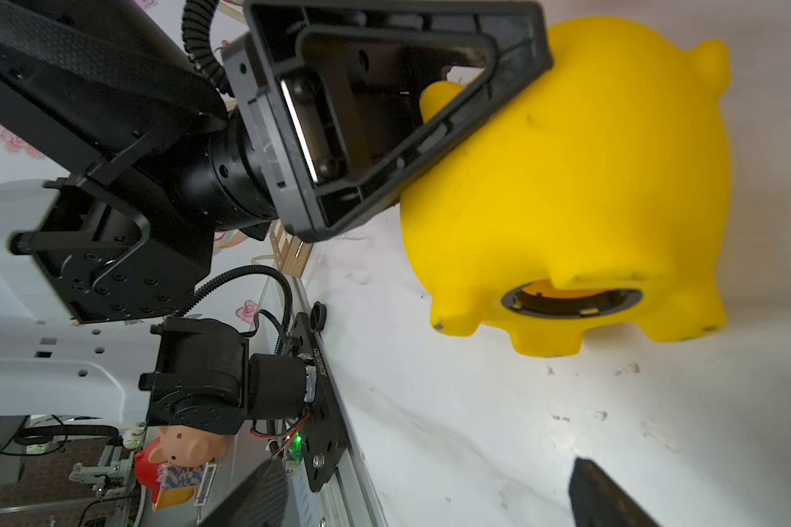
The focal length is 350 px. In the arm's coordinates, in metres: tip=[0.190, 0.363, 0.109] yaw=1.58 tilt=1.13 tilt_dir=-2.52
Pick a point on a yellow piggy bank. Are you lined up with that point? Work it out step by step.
Yellow piggy bank: at (586, 173)
Spot straight below the gripper: (597, 465)
Gap right in the image ≈ 0.053 m, ignoring height (the point only appears left of the landing spot because of the viewpoint)
Gap up in the image ≈ 0.067 m
Image right, in the arm's axes = (cos(yaw), sin(yaw)) = (cos(1.58), sin(1.58)) = (-0.009, 1.000)
Image up, in the arm's axes = (-sin(yaw), cos(yaw)) = (-1.000, -0.009)
Move = gap right * image right + gap up * image up = 0.053 * (-0.009, 1.000) + 0.067 * (-1.000, -0.009) = (-0.067, 0.052) m
Target = tip + move = (0.190, 0.363) + (-0.067, 0.052) = (0.123, 0.415) m
Length of the move = sqrt((-0.067)^2 + 0.052^2) = 0.085 m
Lined up (within 0.02 m)? 0.085 >= 0.02, so no
